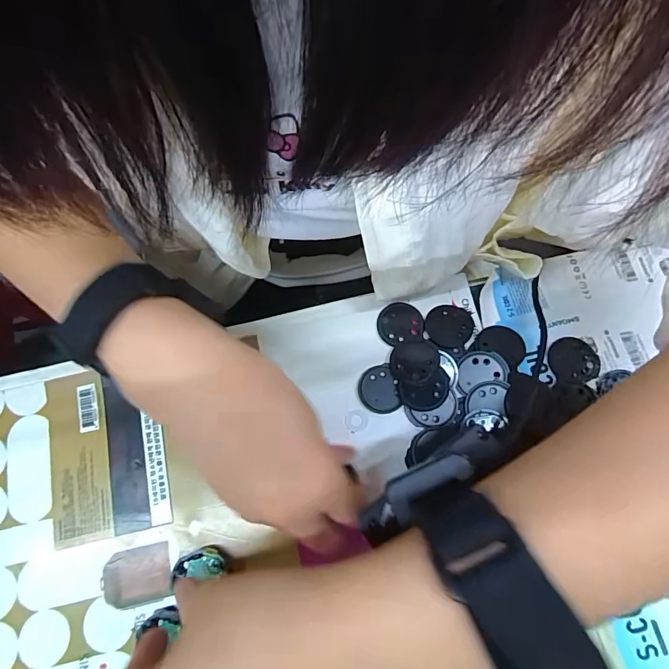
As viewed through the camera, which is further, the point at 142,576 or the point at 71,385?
the point at 71,385

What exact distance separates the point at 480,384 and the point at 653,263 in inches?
5.92

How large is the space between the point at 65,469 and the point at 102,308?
130mm

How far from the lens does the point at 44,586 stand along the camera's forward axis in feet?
0.736

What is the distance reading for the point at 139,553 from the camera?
0.230m

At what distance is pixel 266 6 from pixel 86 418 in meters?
0.237

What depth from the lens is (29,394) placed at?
25.5 centimetres

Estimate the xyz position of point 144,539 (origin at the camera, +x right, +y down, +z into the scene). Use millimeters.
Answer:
(-109, 117, 232)

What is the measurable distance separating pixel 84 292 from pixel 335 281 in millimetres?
182

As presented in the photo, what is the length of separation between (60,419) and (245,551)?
0.461 ft

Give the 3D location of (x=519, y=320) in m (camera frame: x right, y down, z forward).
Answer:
(0.118, -0.009, 0.268)

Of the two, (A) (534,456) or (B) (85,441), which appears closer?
(A) (534,456)

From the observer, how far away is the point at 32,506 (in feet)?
0.779

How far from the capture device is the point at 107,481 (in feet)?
0.797

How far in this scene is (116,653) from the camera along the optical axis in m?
0.216

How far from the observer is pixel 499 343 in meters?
0.260

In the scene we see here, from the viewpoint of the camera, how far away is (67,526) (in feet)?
0.769

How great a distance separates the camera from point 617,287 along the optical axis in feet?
0.922

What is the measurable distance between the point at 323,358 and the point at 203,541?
13.3 centimetres

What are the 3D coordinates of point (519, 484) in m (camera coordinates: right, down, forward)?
(0.064, 0.052, 0.143)

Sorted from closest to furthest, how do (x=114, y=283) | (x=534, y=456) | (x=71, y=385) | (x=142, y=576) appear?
(x=534, y=456) → (x=114, y=283) → (x=142, y=576) → (x=71, y=385)

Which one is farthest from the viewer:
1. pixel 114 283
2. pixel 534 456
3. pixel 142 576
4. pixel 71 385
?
pixel 71 385
